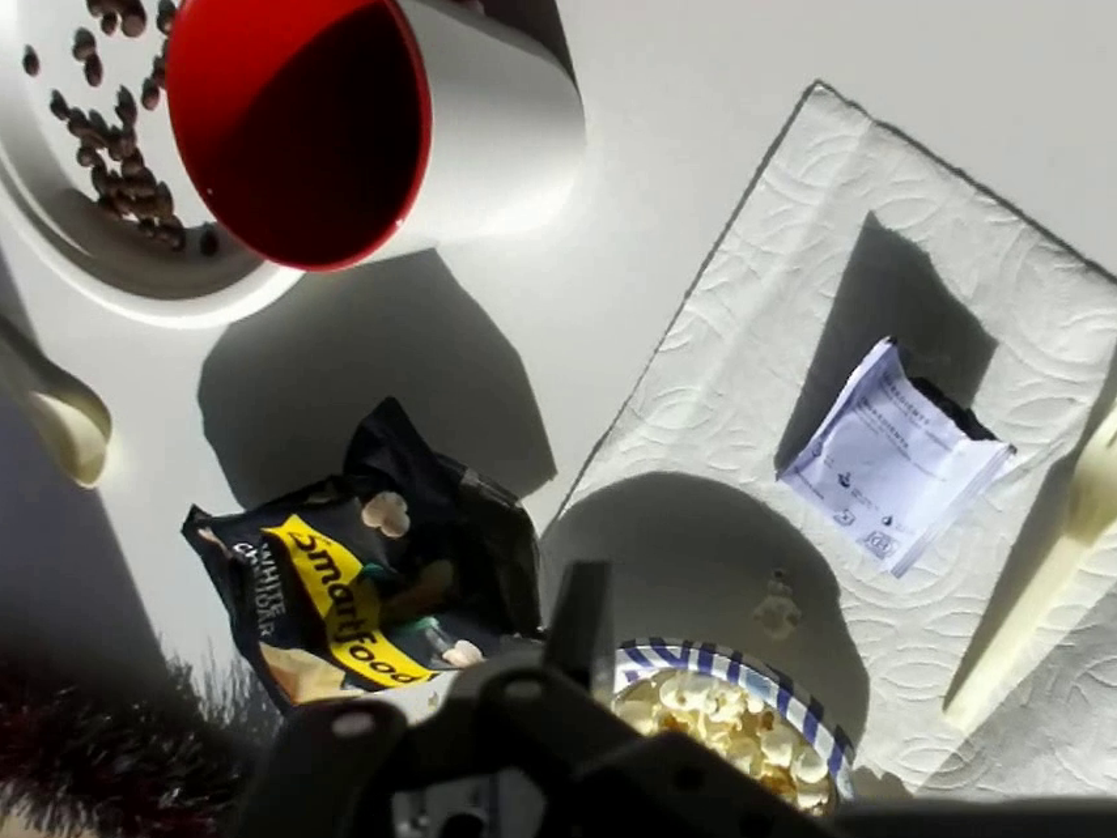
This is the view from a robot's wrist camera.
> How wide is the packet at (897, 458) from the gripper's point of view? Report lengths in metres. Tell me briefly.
The real width of the packet at (897, 458) is roughly 0.060 metres.
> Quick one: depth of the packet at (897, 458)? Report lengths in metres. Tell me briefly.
The camera sees the packet at (897, 458) at a depth of 0.340 metres.
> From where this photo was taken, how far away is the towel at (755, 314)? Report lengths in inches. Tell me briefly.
The towel at (755, 314) lies at roughly 14.4 inches from the camera.
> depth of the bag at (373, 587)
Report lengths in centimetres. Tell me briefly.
From the lens, the bag at (373, 587) is about 40.0 centimetres away.
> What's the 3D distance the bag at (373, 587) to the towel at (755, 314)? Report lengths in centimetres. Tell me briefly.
Going straight from the bag at (373, 587) to the towel at (755, 314) covers 19.4 centimetres.
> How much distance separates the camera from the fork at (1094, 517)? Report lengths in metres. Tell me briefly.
Seen from the camera, the fork at (1094, 517) lies at a depth of 0.340 metres.
